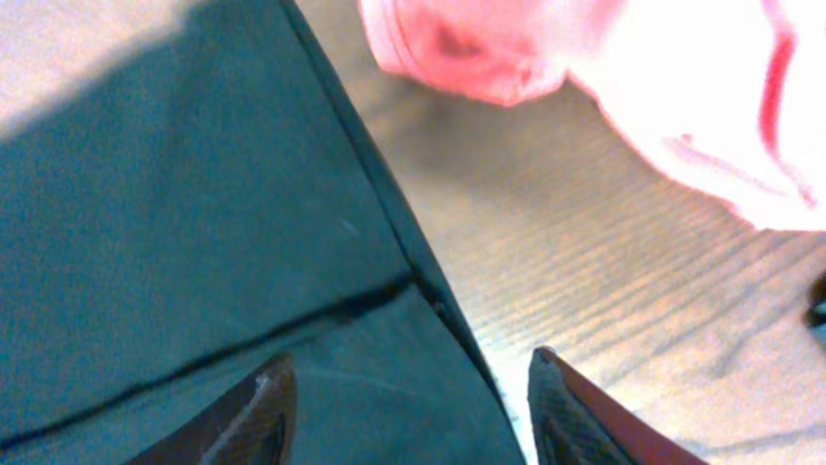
**3 inches forward along the gripper axis — would that still leave it short of the fabric at pixel (701, 71)? (yes/no)**
yes

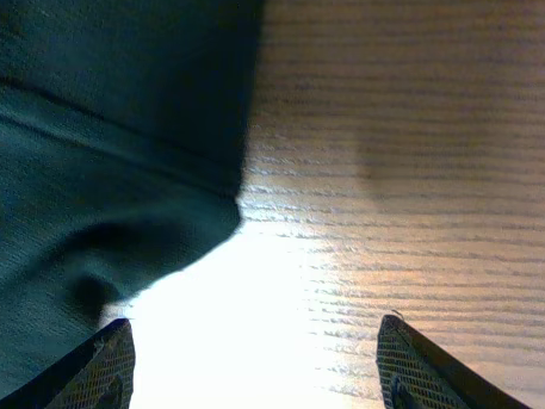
**2.8 inches forward along the gripper axis — would that still leave it short of the fabric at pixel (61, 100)? (yes/no)**
no

